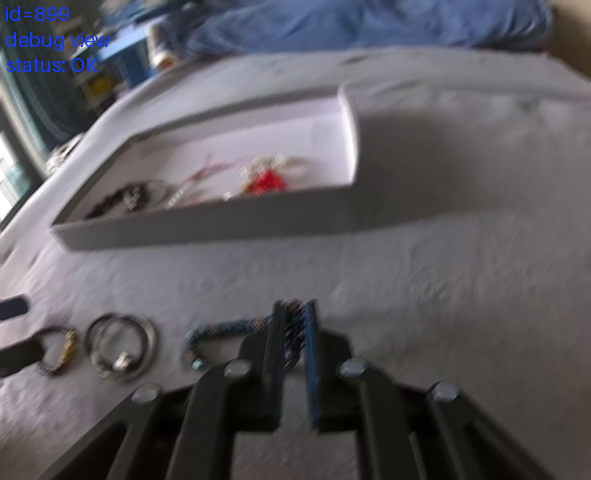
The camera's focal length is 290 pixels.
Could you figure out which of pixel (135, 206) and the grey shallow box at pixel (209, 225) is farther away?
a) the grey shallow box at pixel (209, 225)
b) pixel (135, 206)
b

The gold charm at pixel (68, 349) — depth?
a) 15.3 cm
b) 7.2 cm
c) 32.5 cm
a

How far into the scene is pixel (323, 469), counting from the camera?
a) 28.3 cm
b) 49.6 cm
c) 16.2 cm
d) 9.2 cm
d

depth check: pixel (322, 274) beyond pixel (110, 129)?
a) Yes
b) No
b

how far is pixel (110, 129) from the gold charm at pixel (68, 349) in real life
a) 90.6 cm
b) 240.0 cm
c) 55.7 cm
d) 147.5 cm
c

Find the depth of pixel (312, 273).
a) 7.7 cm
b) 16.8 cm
b

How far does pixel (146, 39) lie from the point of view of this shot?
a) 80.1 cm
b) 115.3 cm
b

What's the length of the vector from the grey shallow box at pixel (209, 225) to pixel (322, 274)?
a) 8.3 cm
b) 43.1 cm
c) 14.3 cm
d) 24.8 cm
a

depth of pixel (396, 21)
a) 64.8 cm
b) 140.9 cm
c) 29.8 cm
a

